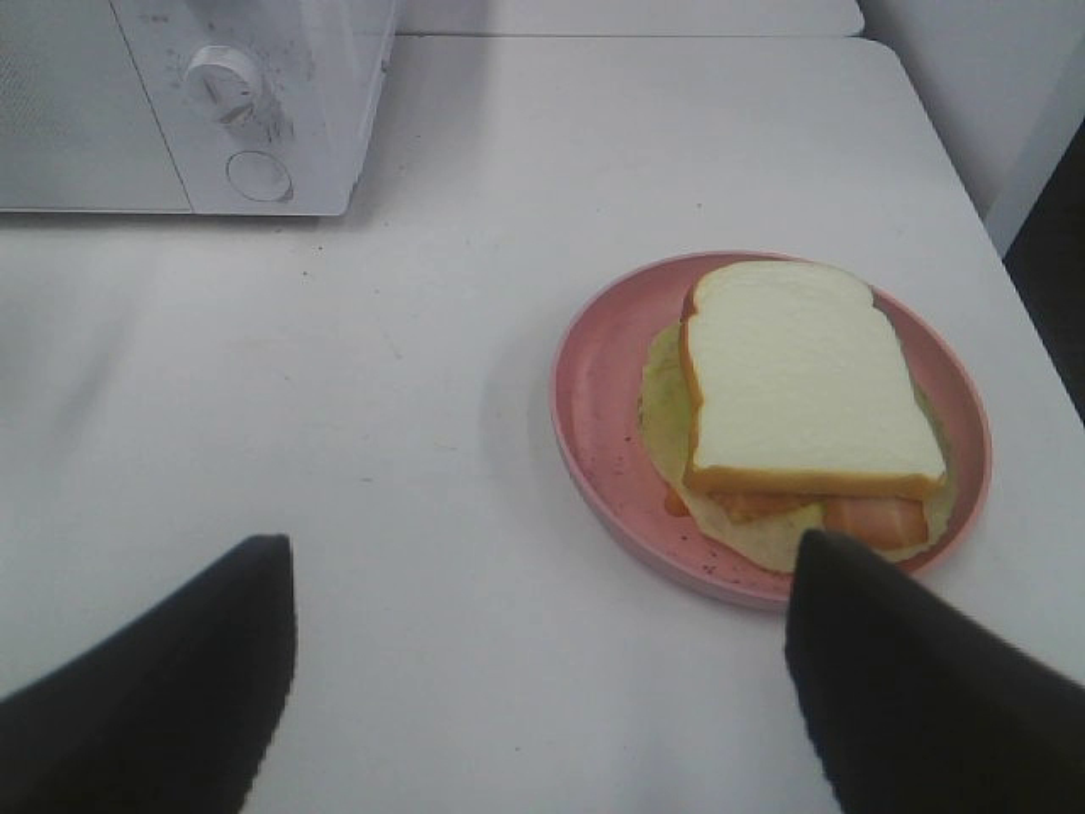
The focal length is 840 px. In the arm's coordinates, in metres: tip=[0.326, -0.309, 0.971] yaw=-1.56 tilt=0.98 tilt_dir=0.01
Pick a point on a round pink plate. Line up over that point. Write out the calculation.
Round pink plate: at (597, 409)
Where the gripper would land: below the image
Offset right in the image ≈ 0.036 m
Offset up in the image ≈ 0.191 m
Image right, in the arm's axes = (cos(yaw), sin(yaw)) = (cos(-1.56), sin(-1.56)) = (0.011, -1.000)
Image up, in the arm's axes = (-sin(yaw), cos(yaw)) = (1.000, 0.011)
Move = offset right × image right + offset up × image up = 0.036 × (0.011, -1.000) + 0.191 × (1.000, 0.011) = (0.191, -0.034) m
Goal = tip + move = (0.326, -0.309) + (0.191, -0.034) = (0.517, -0.343) m
Length of the move = √(0.191² + (-0.034)²) = 0.194 m
Already lined up (within 0.02 m)? 0.194 ≥ 0.02, so no
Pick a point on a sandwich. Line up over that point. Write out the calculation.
Sandwich: at (812, 395)
Where the gripper would land: below the image
Offset right in the image ≈ 0.129 m
Offset up in the image ≈ 0.170 m
Image right, in the arm's axes = (cos(yaw), sin(yaw)) = (cos(-1.56), sin(-1.56)) = (0.011, -1.000)
Image up, in the arm's axes = (-sin(yaw), cos(yaw)) = (1.000, 0.011)
Move = offset right × image right + offset up × image up = 0.129 × (0.011, -1.000) + 0.170 × (1.000, 0.011) = (0.171, -0.127) m
Goal = tip + move = (0.326, -0.309) + (0.171, -0.127) = (0.497, -0.436) m
Length of the move = √(0.171² + (-0.127)²) = 0.213 m
Already lined up (within 0.02 m)? 0.213 ≥ 0.02, so no
